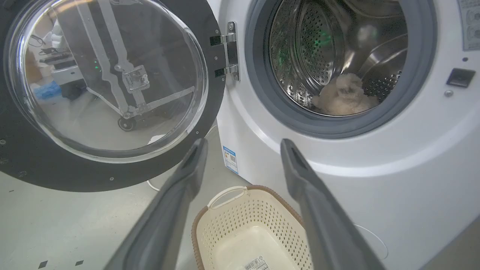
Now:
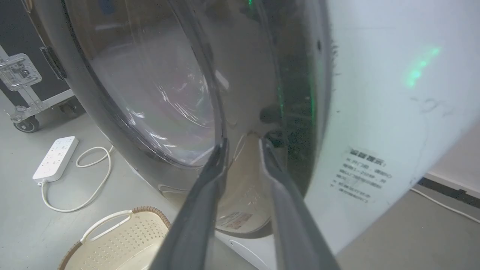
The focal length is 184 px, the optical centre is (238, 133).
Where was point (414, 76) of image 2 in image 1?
out of view
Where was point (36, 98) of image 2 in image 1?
[143, 101]
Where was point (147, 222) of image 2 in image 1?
[253, 202]
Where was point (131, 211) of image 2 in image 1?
[246, 187]
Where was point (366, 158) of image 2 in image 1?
out of view
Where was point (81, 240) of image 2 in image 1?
[208, 206]
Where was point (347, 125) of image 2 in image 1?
out of view
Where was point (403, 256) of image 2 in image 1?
out of view
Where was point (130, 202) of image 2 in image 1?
[223, 190]
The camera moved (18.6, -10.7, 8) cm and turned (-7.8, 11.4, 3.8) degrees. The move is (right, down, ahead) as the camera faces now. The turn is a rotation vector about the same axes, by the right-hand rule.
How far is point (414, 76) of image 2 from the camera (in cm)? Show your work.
Match in image 1: out of view, so can't triangulate
Depth ~ 8.4 cm
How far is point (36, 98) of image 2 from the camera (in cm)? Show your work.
Match in image 1: (143, 101)
Lens distortion: too large to triangulate
Depth ~ 79.6 cm
